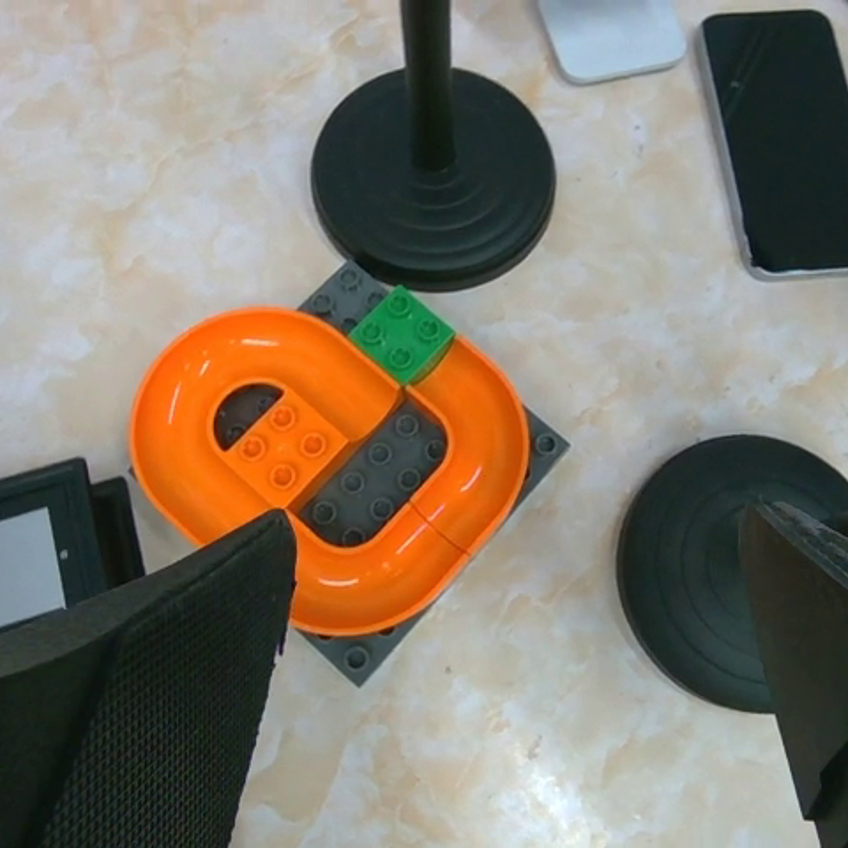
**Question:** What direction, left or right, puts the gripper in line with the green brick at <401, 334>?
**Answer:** left

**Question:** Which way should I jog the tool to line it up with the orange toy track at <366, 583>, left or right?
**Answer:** left

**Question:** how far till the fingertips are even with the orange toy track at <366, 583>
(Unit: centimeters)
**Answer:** 5.6 centimeters

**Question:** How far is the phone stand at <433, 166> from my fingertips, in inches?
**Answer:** 9.2 inches

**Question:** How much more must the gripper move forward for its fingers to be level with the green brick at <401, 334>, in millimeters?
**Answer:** 144 millimeters

